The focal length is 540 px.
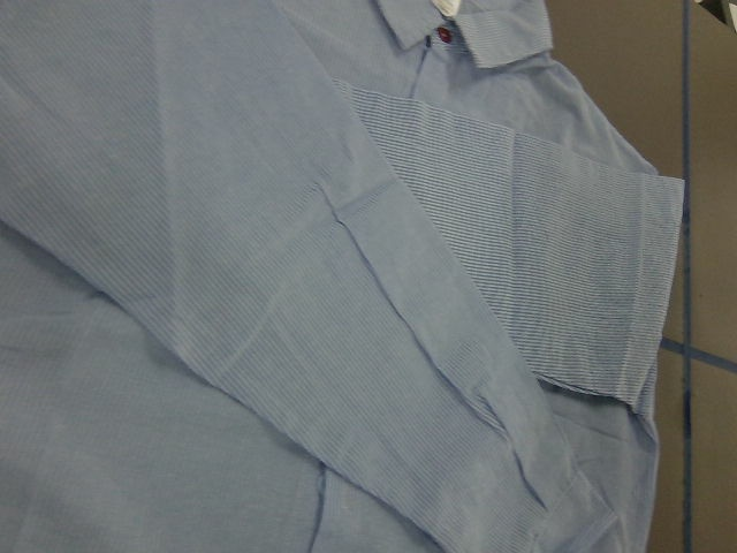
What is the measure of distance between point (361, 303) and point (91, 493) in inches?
6.59

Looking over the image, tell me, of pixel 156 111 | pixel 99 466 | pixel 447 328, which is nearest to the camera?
pixel 99 466

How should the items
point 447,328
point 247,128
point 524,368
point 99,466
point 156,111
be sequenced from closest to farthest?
1. point 99,466
2. point 156,111
3. point 247,128
4. point 447,328
5. point 524,368

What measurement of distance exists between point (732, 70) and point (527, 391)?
1.621 ft

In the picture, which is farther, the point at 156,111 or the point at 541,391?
the point at 541,391

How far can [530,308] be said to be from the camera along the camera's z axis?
386 millimetres

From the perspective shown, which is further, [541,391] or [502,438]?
[541,391]

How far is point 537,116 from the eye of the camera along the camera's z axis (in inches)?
16.98

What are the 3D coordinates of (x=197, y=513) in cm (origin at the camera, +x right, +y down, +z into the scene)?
(-8.4, 11.5, 26.3)

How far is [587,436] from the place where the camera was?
0.397 metres

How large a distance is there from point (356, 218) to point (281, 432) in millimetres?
134

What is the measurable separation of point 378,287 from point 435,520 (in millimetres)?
142

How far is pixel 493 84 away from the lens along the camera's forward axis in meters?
0.412

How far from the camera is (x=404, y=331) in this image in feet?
1.097

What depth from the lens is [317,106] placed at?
0.333 metres

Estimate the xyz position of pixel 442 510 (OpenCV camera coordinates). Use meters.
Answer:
(0.044, 0.138, 0.320)

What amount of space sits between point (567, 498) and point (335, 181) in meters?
0.269

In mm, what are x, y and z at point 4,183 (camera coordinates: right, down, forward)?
(-169, -45, 247)

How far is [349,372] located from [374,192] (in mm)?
114

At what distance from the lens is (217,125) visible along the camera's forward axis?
0.300 meters

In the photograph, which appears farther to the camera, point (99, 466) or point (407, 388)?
point (407, 388)

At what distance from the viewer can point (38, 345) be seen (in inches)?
9.61

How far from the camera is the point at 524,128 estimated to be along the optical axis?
42.0 centimetres
